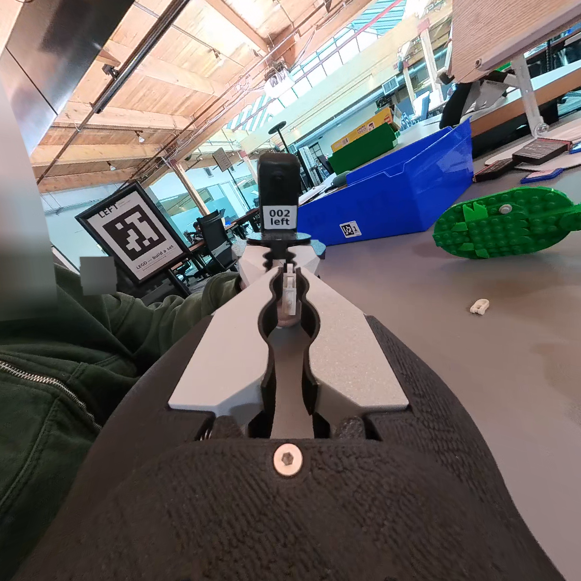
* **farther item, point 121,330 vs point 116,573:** Point 121,330
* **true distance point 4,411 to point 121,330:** 0.150 meters
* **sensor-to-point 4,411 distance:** 0.197 meters
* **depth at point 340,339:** 0.084 meters
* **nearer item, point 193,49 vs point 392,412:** Point 392,412
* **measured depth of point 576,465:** 0.100 meters
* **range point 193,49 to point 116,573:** 5.889 meters
